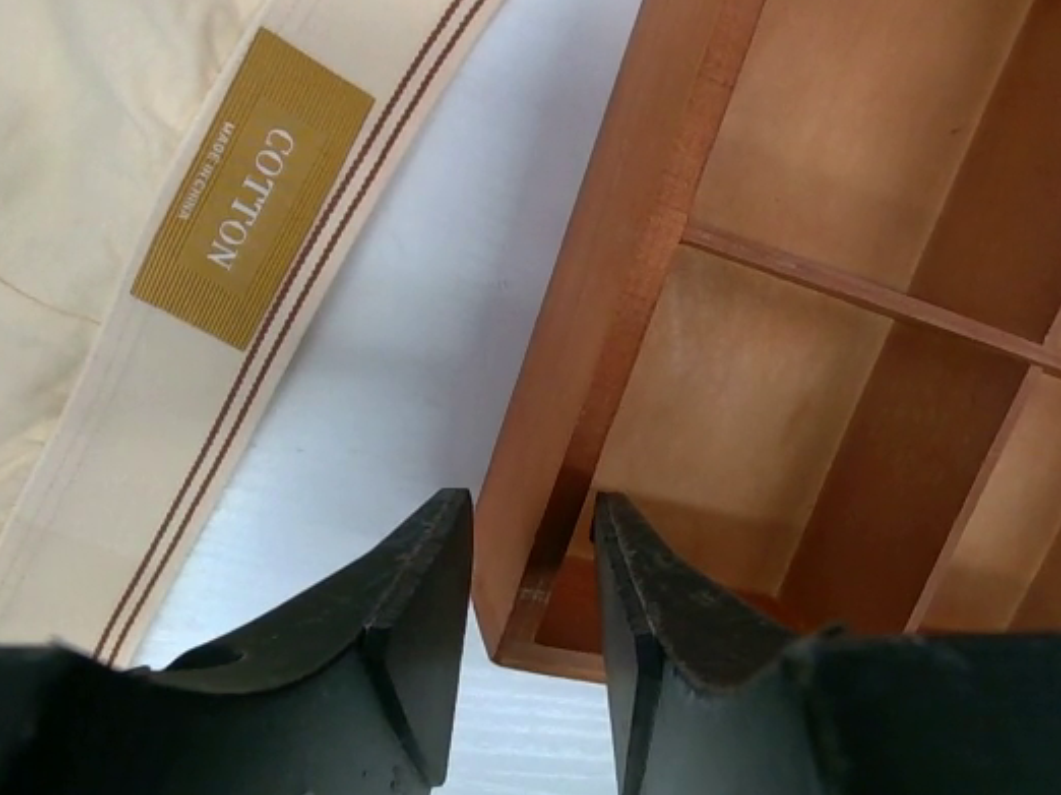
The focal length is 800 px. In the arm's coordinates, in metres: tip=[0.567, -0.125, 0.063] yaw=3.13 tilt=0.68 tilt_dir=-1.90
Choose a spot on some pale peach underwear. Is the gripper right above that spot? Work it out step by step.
Pale peach underwear: pixel (29, 163)
Spot straight below the gripper: (531, 504)
Offset right in the picture: about -0.086 m
Offset up in the picture: about 0.063 m
Picture right, in the arm's axes = (cos(yaw), sin(yaw)) = (cos(3.13), sin(3.13)) = (-1.000, 0.012)
Picture up, in the arm's axes = (-sin(yaw), cos(yaw)) = (-0.012, -1.000)
Move = offset right * picture right + offset up * picture up = -0.086 * (-1.000, 0.012) + 0.063 * (-0.012, -1.000) = (0.085, -0.064) m
Target = tip + move = (0.567, -0.125) + (0.085, -0.064) = (0.652, -0.189) m
Length of the move = sqrt(0.085^2 + (-0.064)^2) = 0.106 m
Lined up (within 0.02 m)? 0.106 >= 0.02, so no
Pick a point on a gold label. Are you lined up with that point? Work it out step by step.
Gold label: pixel (253, 184)
Spot straight below the gripper: (531, 504)
Offset right in the picture: about -0.047 m
Offset up in the picture: about 0.059 m
Picture right, in the arm's axes = (cos(yaw), sin(yaw)) = (cos(3.13), sin(3.13)) = (-1.000, 0.012)
Picture up, in the arm's axes = (-sin(yaw), cos(yaw)) = (-0.012, -1.000)
Move = offset right * picture right + offset up * picture up = -0.047 * (-1.000, 0.012) + 0.059 * (-0.012, -1.000) = (0.046, -0.060) m
Target = tip + move = (0.567, -0.125) + (0.046, -0.060) = (0.613, -0.185) m
Length of the move = sqrt(0.046^2 + (-0.060)^2) = 0.076 m
Lined up (within 0.02 m)? 0.076 >= 0.02, so no
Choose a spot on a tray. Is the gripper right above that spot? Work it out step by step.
Tray: pixel (618, 265)
Spot straight below the gripper: (531, 504)
Offset right in the picture: about 0.012 m
Offset up in the picture: about 0.045 m
Picture right, in the arm's axes = (cos(yaw), sin(yaw)) = (cos(3.13), sin(3.13)) = (-1.000, 0.012)
Picture up, in the arm's axes = (-sin(yaw), cos(yaw)) = (-0.012, -1.000)
Move = offset right * picture right + offset up * picture up = 0.012 * (-1.000, 0.012) + 0.045 * (-0.012, -1.000) = (-0.013, -0.045) m
Target = tip + move = (0.567, -0.125) + (-0.013, -0.045) = (0.554, -0.170) m
Length of the move = sqrt((-0.013)^2 + (-0.045)^2) = 0.047 m
Lined up (within 0.02 m)? 0.047 >= 0.02, so no
